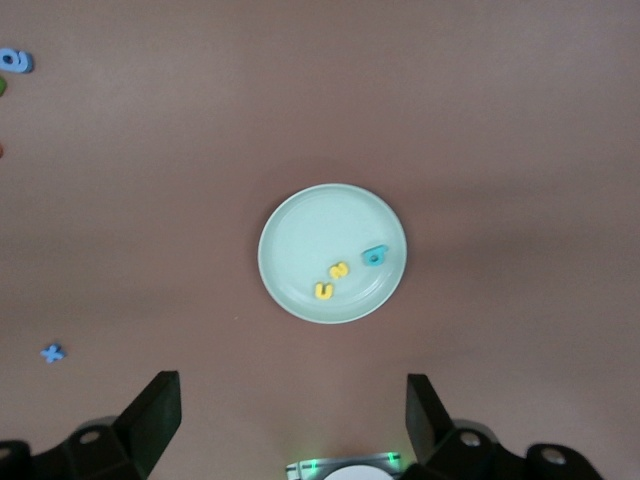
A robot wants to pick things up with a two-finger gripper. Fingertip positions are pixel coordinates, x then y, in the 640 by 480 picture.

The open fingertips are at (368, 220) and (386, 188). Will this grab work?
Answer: Yes

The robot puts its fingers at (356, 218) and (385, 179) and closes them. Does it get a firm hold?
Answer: Yes

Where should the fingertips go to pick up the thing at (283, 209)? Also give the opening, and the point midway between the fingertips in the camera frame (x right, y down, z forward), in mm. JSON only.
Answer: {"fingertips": [[368, 223], [403, 203]], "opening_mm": 54, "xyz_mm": [85, -38, 519]}

